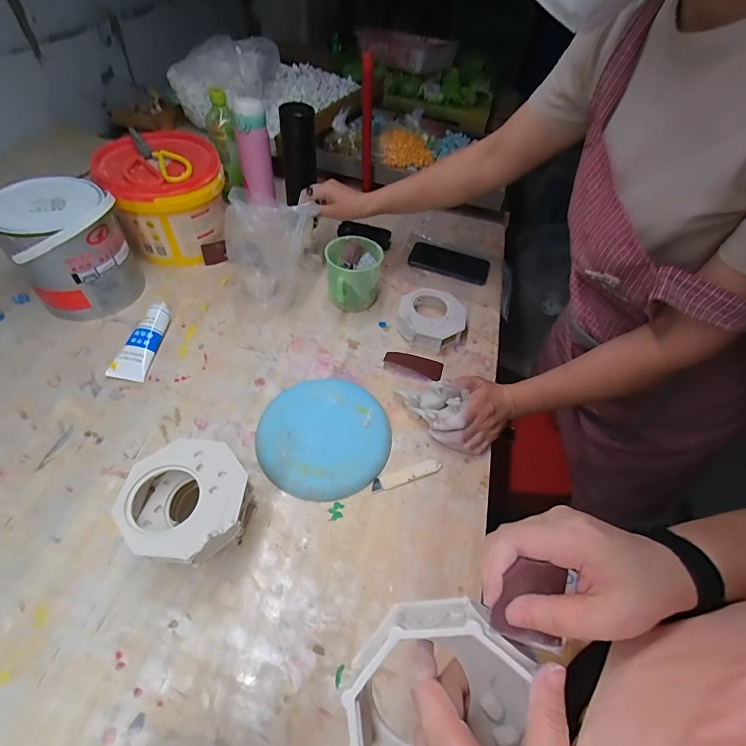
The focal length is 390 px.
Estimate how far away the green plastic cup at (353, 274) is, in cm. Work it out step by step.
Edges: (353, 236), (353, 312)
Real size parallel to the image plane ≈ 13.5 cm
Apparent size = 312 − 236 = 76 px
Distance = focal length × real size / apparent size = 390 × 13.5 / 76 = 69.3 cm
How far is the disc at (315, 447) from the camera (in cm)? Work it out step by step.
Edges: (254, 439), (392, 439)
Real size parallel to the image plane ≈ 19.3 cm
Apparent size = 392 − 254 = 138 px
Distance = focal length × real size / apparent size = 390 × 19.3 / 138 = 54.5 cm
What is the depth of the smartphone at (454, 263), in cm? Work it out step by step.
Edges: (410, 252), (488, 274)
Real size parallel to the image plane ≈ 17.1 cm
Apparent size = √((488 − 410)² + (274 − 252)²) = 81 px
Distance = focal length × real size / apparent size = 390 × 17.1 / 81 = 82.3 cm
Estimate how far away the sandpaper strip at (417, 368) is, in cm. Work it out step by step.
Edges: (384, 355), (441, 373)
Real size parallel to the image plane ≈ 9.8 cm
Apparent size = √((441 − 384)² + (373 − 355)²) = 60 px
Distance = focal length × real size / apparent size = 390 × 9.8 / 60 = 63.7 cm
